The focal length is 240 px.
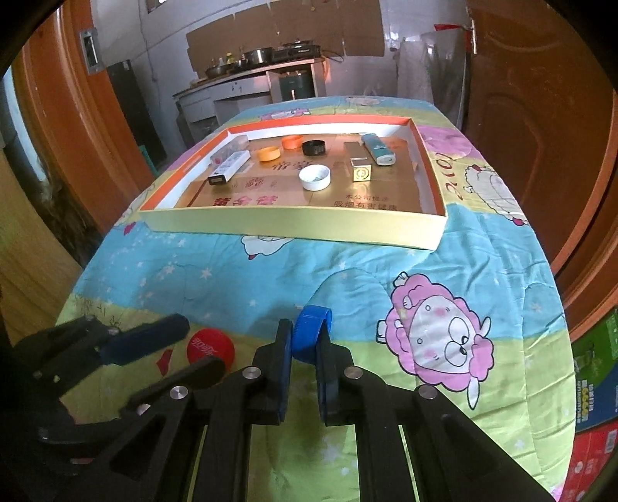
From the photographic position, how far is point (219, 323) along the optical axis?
0.152 meters

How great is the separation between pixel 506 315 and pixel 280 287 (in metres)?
0.162

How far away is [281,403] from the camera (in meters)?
0.069

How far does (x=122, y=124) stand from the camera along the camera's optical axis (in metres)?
0.253

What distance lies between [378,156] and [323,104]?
0.354m

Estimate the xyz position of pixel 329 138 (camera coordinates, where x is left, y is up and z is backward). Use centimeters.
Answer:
(-3.6, 18.2, -30.9)

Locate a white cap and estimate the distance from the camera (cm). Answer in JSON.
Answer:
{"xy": [315, 178], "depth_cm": 23.3}

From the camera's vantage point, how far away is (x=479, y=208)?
18.3 centimetres

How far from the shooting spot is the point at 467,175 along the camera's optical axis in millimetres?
220

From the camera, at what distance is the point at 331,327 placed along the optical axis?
137mm

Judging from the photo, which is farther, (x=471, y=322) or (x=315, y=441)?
(x=471, y=322)

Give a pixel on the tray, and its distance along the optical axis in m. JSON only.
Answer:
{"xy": [293, 229], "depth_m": 0.183}

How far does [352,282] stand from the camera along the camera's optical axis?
155mm

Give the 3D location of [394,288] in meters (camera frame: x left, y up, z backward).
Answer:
(-0.058, -0.016, -0.148)

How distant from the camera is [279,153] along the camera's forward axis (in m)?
0.281

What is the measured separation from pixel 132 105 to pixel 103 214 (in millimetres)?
2632

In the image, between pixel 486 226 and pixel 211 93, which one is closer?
pixel 486 226

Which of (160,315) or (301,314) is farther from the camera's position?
(160,315)

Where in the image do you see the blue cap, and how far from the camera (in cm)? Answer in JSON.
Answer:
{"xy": [309, 336], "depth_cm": 10.5}

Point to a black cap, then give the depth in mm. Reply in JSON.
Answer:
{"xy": [314, 148], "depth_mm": 266}

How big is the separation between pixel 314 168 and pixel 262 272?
12.6 centimetres
